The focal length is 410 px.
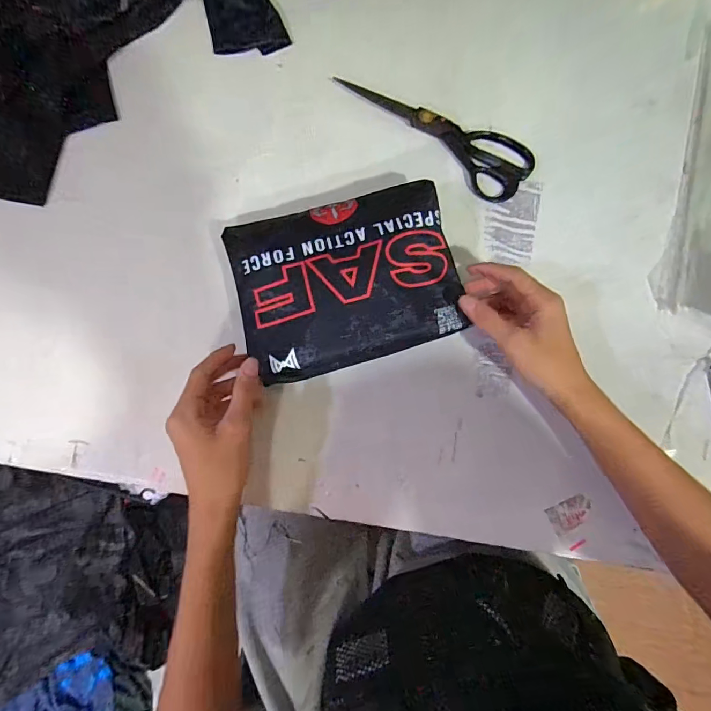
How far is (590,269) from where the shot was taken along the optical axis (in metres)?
0.450

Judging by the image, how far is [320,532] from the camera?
44.2 cm

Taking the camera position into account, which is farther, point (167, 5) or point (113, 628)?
point (113, 628)

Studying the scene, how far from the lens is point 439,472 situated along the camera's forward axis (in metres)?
0.405

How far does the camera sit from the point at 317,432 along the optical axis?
41.3cm

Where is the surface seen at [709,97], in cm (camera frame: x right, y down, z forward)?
(40.7, -29.6, 47.3)

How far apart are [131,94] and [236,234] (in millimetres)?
247

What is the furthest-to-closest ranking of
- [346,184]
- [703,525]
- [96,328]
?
1. [346,184]
2. [96,328]
3. [703,525]

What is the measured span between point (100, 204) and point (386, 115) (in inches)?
13.21

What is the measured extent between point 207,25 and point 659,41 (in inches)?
21.59

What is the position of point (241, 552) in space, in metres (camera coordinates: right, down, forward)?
(-0.123, 0.212, 0.443)

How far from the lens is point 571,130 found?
47.6 cm

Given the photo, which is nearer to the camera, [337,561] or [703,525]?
[703,525]

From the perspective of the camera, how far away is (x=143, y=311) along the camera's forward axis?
0.430 m

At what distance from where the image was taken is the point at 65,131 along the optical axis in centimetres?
46.8

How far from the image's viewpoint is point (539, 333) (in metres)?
0.363

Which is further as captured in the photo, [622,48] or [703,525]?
[622,48]

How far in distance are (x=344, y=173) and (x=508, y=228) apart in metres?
0.194

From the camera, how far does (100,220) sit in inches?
17.58

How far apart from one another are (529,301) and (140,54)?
52.6cm

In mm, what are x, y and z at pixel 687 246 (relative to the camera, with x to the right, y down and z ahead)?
(353, -116, 438)

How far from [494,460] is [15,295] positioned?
0.523 meters

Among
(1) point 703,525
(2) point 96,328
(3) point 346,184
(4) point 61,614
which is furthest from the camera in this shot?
(4) point 61,614
